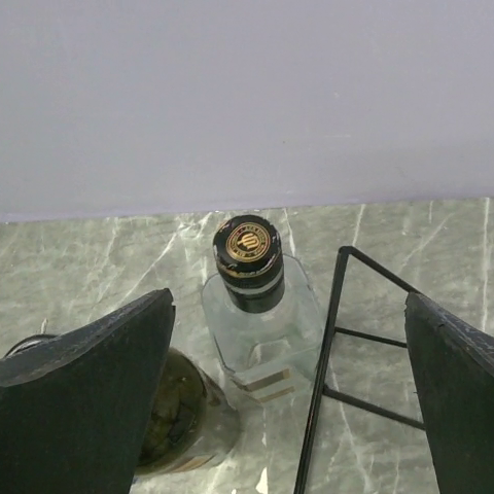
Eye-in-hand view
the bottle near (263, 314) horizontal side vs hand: Left.
